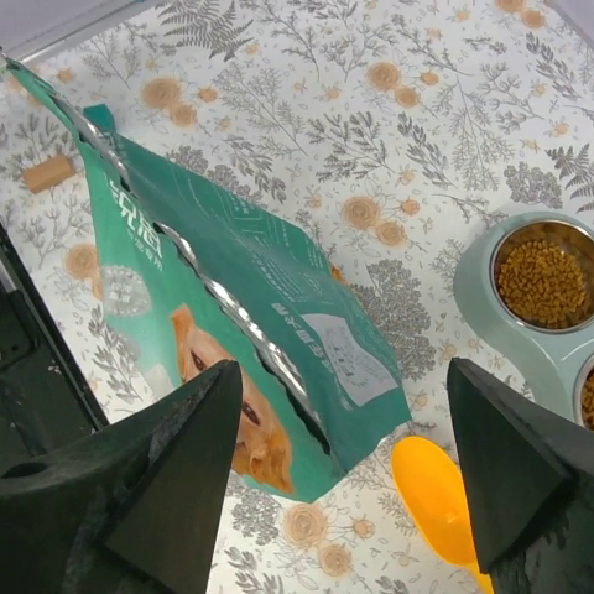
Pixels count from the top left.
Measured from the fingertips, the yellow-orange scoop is 359 mm away.
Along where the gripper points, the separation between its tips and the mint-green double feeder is 203 mm.
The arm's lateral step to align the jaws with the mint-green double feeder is 196 mm to the right.
